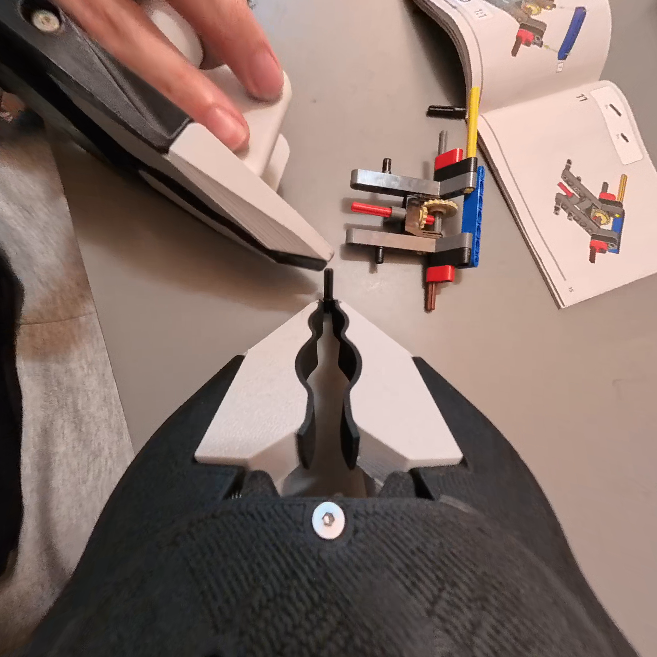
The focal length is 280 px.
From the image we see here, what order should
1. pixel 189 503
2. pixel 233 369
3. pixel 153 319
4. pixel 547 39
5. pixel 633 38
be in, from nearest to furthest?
pixel 189 503 < pixel 233 369 < pixel 153 319 < pixel 547 39 < pixel 633 38

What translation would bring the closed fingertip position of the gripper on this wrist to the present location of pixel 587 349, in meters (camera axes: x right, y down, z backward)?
(0.150, 0.027, -0.007)

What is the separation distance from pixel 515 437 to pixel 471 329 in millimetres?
62

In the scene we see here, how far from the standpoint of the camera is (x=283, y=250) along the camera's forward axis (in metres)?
0.117

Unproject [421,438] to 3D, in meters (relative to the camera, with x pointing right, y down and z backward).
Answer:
(0.023, 0.027, -0.068)

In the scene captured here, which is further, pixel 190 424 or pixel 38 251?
pixel 38 251

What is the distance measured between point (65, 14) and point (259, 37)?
56mm

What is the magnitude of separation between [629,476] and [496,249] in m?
0.142

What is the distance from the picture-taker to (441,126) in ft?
0.593

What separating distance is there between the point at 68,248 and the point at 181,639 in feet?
0.930

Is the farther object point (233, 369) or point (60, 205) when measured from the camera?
point (60, 205)

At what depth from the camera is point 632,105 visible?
0.191 metres

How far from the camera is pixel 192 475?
0.060 metres

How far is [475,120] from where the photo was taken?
14.6 cm

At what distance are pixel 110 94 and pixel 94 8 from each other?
2.8cm

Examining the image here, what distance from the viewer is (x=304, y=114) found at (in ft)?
0.581

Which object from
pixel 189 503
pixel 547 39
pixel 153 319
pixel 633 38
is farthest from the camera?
pixel 633 38

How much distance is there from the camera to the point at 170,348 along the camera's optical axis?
148 millimetres

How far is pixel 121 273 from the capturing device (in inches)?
6.05

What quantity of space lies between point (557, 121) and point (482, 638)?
0.860 feet

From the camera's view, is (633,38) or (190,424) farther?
(633,38)

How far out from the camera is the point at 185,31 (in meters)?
0.099

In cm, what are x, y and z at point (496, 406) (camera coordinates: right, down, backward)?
(9.2, 4.3, -15.2)

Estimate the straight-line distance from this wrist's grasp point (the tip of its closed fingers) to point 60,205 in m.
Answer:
0.242

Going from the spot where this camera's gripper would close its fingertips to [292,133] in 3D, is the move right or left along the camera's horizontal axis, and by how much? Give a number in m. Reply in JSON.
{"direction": "left", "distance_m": 0.023}

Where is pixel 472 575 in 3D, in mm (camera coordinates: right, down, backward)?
(23, 39, -43)

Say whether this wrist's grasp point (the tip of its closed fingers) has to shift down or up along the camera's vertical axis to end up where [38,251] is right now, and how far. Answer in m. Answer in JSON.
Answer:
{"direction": "up", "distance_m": 0.046}
